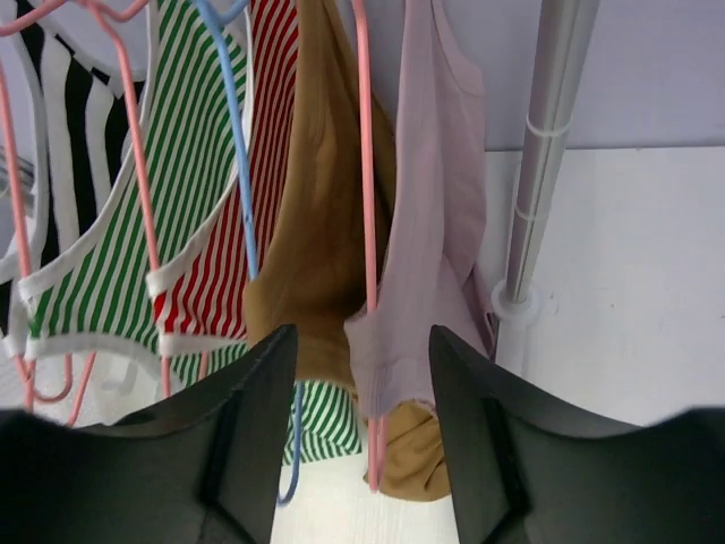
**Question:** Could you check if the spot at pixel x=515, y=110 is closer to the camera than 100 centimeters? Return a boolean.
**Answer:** true

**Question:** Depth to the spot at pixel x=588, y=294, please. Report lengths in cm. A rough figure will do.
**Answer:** It's about 52 centimeters away.

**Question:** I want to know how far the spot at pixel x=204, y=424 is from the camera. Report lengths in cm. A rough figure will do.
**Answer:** Its depth is about 7 centimeters.

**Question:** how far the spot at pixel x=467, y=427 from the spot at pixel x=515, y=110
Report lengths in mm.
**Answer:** Around 523 millimeters.

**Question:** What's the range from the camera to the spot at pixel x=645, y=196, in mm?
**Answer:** Roughly 544 millimeters from the viewpoint.

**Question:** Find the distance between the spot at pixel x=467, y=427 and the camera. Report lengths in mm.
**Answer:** About 93 millimeters.

